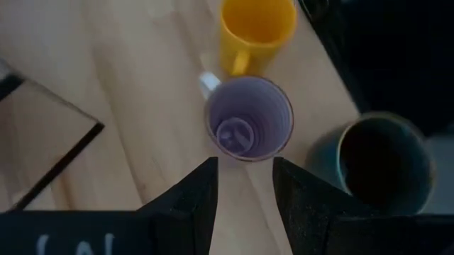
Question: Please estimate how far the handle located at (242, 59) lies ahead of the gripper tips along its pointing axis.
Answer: roughly 17 cm

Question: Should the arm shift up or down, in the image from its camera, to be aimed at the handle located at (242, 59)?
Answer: up

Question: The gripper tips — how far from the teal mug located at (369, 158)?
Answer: roughly 24 cm

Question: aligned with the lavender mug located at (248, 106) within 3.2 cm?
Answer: yes

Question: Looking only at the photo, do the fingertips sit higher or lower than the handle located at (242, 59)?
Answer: lower

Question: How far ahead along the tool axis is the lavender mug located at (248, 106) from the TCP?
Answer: roughly 16 cm

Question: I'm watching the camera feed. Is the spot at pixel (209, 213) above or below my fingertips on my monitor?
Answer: below

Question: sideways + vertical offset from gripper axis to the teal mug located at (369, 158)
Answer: right: 17 cm; down: 8 cm

